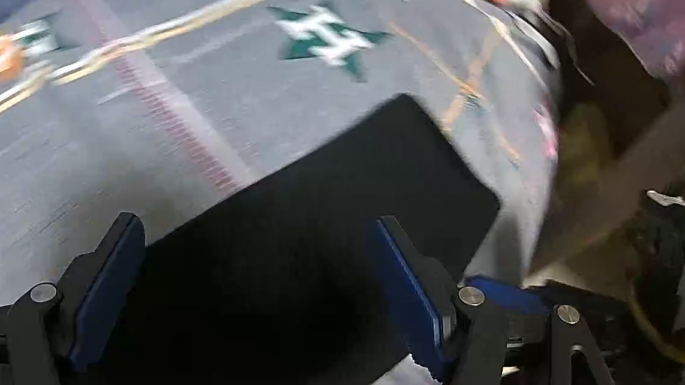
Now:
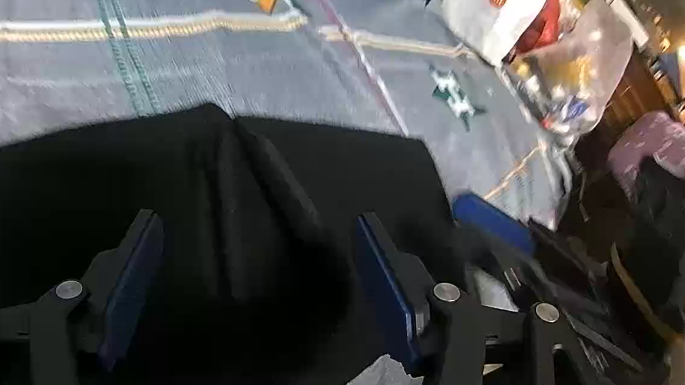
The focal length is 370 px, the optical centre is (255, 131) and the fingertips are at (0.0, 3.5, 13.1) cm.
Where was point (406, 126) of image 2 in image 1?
[227, 143]
